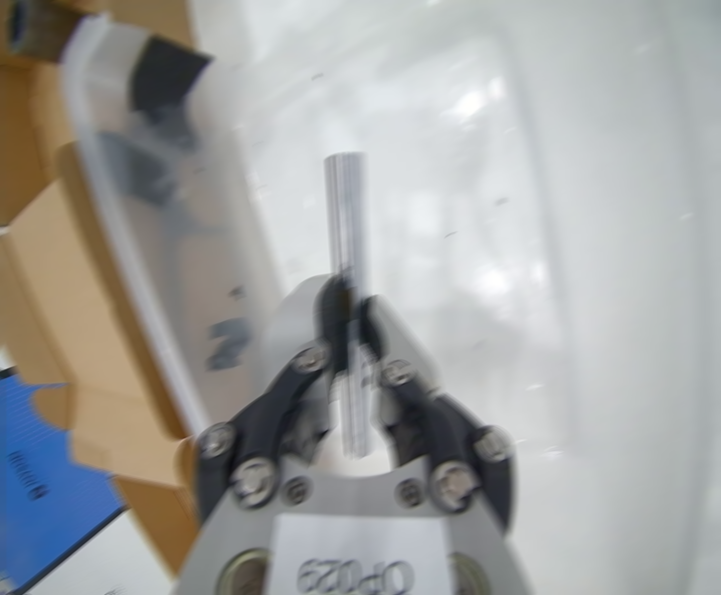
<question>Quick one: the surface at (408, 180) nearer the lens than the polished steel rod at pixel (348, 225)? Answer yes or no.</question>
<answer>No</answer>
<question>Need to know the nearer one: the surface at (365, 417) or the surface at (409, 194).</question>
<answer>surface at (365, 417)</answer>
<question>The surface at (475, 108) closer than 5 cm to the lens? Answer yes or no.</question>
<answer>No</answer>
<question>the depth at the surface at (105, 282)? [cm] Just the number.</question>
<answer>12.5</answer>
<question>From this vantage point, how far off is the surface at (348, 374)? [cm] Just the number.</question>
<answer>12.9</answer>
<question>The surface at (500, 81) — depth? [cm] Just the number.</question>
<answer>12.8</answer>
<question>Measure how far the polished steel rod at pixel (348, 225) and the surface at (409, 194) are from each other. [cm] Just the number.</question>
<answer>6.6</answer>
